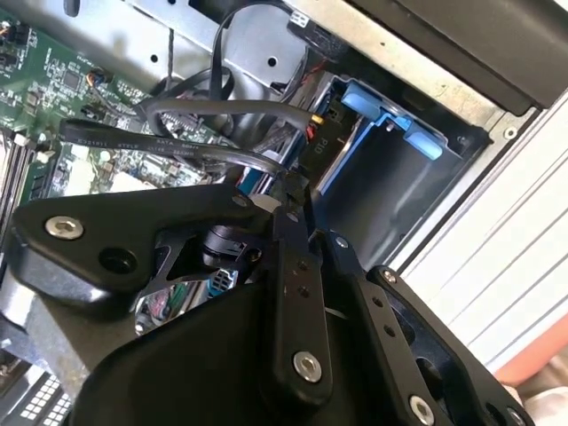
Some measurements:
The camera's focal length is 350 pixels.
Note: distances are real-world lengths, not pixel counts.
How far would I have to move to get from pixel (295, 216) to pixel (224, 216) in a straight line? 0.030 metres
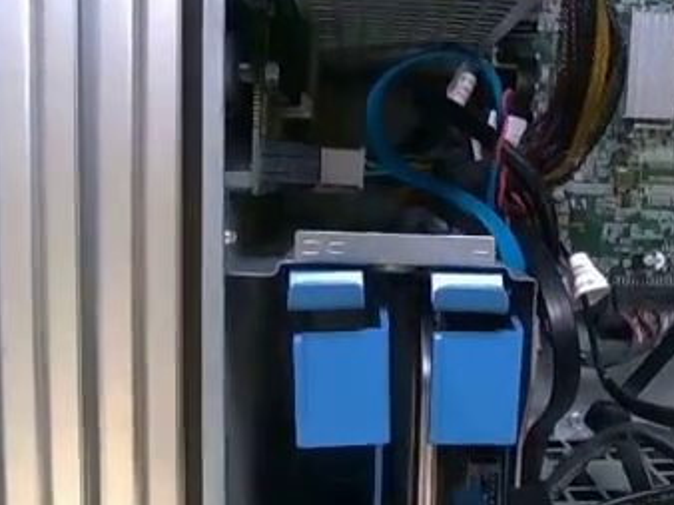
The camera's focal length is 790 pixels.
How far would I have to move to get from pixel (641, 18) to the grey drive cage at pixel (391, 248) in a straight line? 0.178 metres
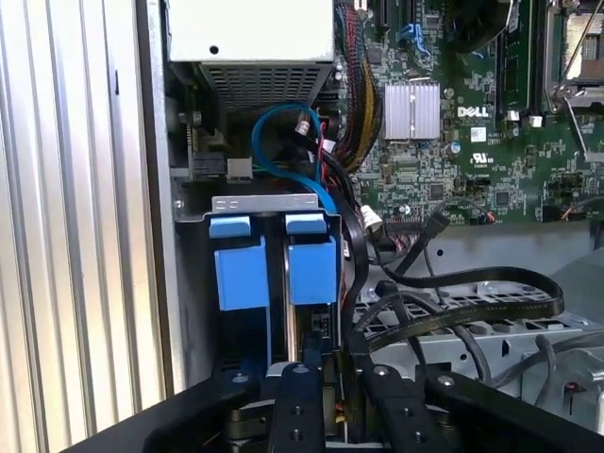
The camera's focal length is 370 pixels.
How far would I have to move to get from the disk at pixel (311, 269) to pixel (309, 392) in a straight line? 0.066 metres
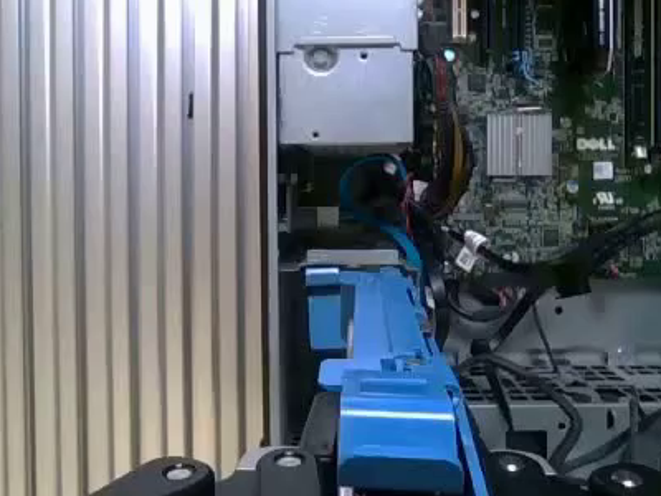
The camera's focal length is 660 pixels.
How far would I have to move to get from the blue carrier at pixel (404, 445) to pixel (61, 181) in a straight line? 0.424 metres
